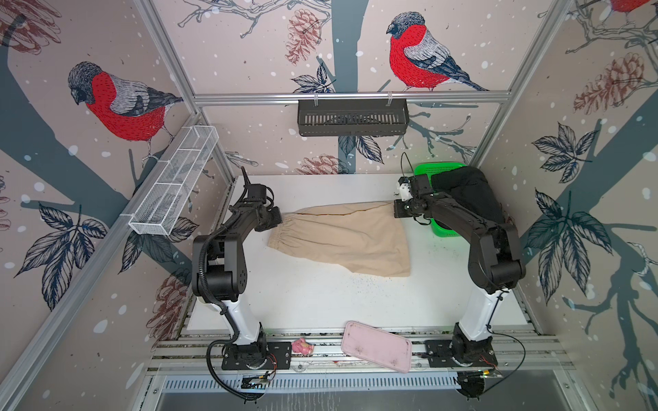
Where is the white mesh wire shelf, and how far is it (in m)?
(158, 212), 0.711 m
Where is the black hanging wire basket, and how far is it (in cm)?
(327, 117), 95.3 cm
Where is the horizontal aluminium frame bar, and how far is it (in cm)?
(306, 98), 93.7 cm
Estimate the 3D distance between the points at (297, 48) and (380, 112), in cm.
36.6
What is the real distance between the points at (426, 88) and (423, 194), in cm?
44.6
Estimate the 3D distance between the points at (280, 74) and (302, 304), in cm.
81.9
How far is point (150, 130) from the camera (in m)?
0.765
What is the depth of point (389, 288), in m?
0.881
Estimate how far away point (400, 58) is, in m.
0.872
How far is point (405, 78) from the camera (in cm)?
92.2
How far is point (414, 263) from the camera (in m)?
0.936
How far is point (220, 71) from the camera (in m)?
0.891
